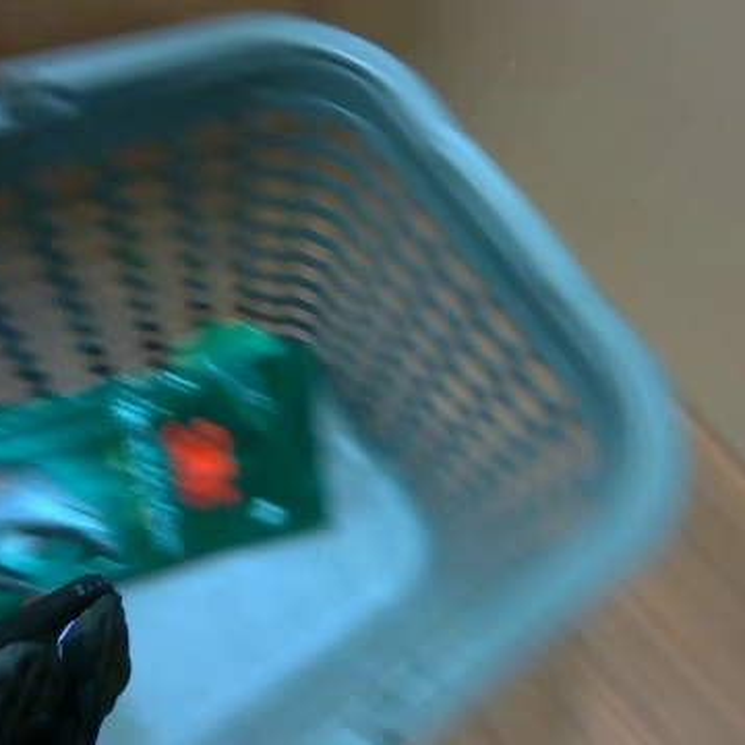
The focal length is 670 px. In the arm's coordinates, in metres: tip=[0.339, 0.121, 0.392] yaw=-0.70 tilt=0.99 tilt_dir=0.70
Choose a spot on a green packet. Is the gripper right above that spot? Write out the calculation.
Green packet: at (114, 479)
Spot straight below the gripper: (302, 716)
Error right in the picture ≈ -0.120 m
Error up in the picture ≈ 0.116 m
Picture right, in the arm's axes = (cos(yaw), sin(yaw)) = (cos(-0.70), sin(-0.70)) = (0.765, -0.644)
Picture up, in the arm's axes = (-sin(yaw), cos(yaw)) = (0.644, 0.765)
Move = error right × picture right + error up × picture up = -0.120 × (0.765, -0.644) + 0.116 × (0.644, 0.765) = (-0.017, 0.166) m
Goal = tip + move = (0.339, 0.121) + (-0.017, 0.166) = (0.322, 0.287) m
Distance to move = √((-0.017)² + 0.166²) = 0.167 m
Lined up (within 0.02 m)? 0.167 ≥ 0.02, so no
